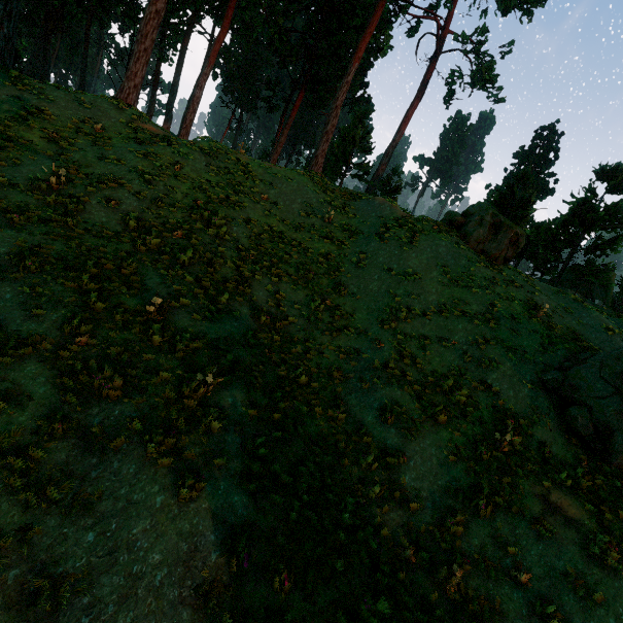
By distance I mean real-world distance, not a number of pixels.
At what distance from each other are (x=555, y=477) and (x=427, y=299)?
742cm

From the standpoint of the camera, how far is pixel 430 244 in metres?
16.4

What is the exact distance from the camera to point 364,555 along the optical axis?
6.92 metres

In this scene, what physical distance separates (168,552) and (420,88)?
58048 millimetres

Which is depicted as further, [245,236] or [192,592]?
[245,236]

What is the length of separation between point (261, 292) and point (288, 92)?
3102 inches

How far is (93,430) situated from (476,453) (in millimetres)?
9909

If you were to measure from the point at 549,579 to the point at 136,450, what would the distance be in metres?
9.64

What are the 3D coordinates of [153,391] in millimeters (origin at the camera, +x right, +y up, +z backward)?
(-3457, -1762, -7298)

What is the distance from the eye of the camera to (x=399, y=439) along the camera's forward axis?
31.5ft

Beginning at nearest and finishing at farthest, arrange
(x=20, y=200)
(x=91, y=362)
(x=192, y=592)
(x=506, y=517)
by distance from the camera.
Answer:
(x=192, y=592), (x=91, y=362), (x=506, y=517), (x=20, y=200)

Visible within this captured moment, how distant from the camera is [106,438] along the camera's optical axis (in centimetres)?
644

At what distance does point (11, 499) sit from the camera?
214 inches

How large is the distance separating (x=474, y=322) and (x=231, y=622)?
12.1m

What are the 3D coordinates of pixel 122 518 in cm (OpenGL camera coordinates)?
(-323, -353, -568)

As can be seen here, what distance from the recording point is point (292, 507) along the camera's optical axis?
7.18 m

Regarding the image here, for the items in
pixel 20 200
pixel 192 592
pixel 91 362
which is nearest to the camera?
pixel 192 592

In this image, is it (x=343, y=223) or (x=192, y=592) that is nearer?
(x=192, y=592)

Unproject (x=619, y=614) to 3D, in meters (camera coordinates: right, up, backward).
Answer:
(6.71, -6.59, -7.16)

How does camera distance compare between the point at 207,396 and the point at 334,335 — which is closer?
the point at 207,396

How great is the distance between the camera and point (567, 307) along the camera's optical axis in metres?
16.6

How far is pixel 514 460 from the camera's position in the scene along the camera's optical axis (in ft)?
31.9

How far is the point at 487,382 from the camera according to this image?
11.9 m
